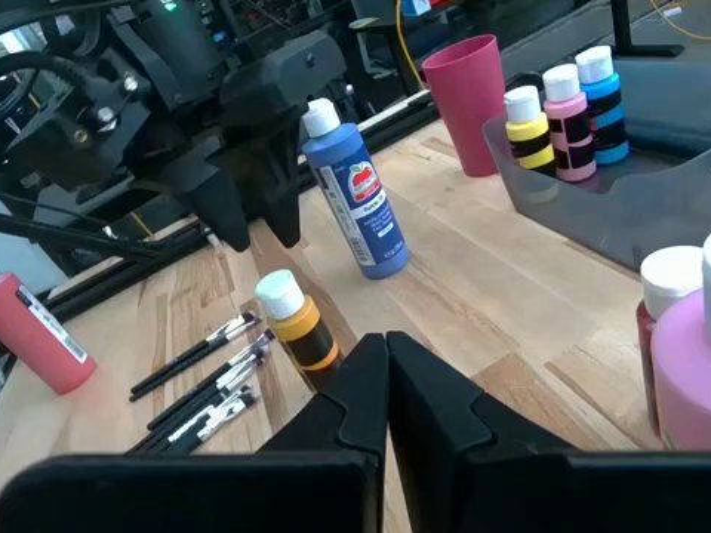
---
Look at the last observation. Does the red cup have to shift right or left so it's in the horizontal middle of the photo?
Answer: left
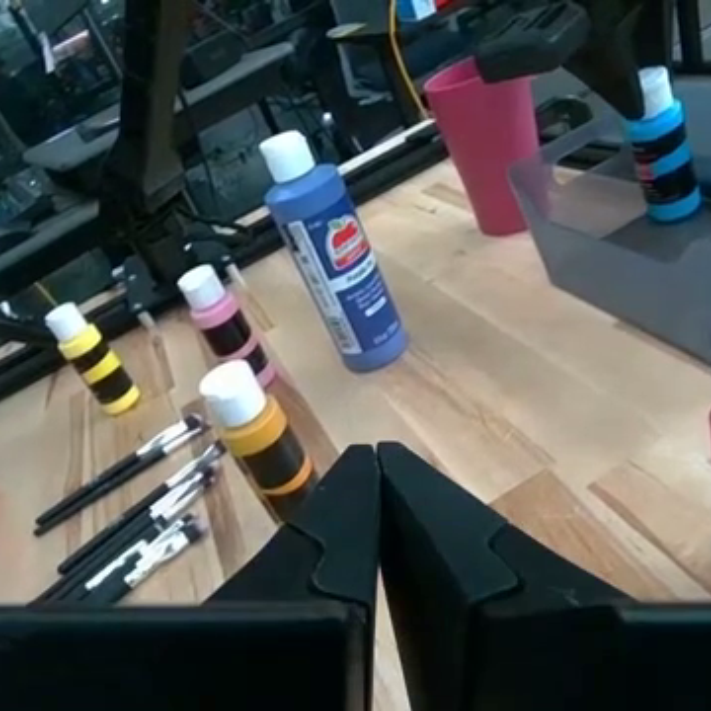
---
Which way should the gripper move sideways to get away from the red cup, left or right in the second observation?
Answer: left
